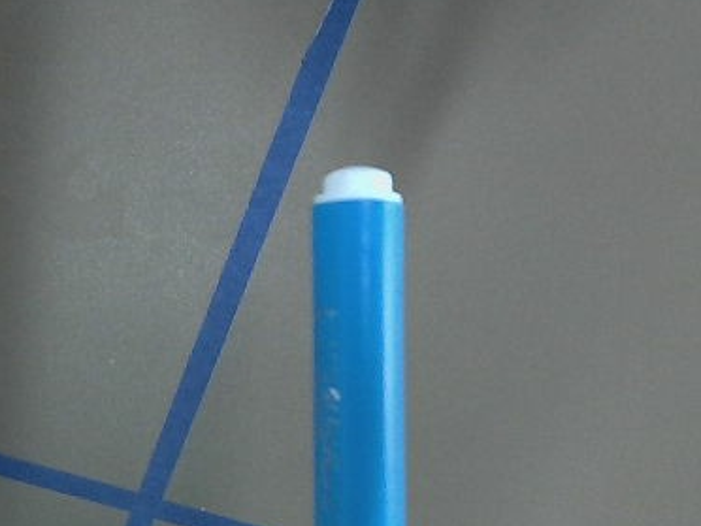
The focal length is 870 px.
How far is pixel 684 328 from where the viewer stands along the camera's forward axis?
338 millimetres

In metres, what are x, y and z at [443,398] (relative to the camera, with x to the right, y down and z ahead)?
(0.036, 0.052, 0.340)

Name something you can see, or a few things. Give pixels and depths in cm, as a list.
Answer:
- blue pen [358, 451]: 12.4 cm

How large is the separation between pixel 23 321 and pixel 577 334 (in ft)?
0.675

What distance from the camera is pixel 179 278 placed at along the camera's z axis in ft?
1.014

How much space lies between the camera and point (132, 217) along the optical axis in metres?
0.299

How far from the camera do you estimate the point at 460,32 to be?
286mm

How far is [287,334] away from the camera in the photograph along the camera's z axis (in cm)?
32.3

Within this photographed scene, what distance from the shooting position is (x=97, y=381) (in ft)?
1.057

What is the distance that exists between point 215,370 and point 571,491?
0.508 feet

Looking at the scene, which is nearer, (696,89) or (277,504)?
(696,89)

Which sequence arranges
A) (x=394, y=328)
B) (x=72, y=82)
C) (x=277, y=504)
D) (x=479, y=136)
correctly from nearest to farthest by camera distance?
(x=394, y=328)
(x=72, y=82)
(x=479, y=136)
(x=277, y=504)

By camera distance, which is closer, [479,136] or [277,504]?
[479,136]

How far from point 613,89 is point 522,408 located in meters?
0.125

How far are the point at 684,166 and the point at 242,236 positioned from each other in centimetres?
15.6

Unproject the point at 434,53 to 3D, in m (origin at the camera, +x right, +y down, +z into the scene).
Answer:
(0.027, -0.069, 0.287)

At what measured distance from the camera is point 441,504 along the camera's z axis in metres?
0.360

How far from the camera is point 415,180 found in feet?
0.997
